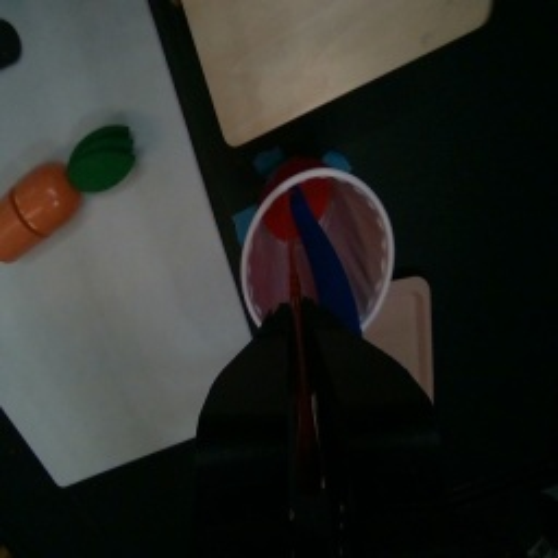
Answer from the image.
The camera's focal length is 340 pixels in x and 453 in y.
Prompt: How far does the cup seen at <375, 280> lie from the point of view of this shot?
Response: About 23.6 cm.

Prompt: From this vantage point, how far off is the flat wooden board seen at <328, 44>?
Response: About 17.7 cm.

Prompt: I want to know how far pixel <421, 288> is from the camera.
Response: About 35.5 cm.

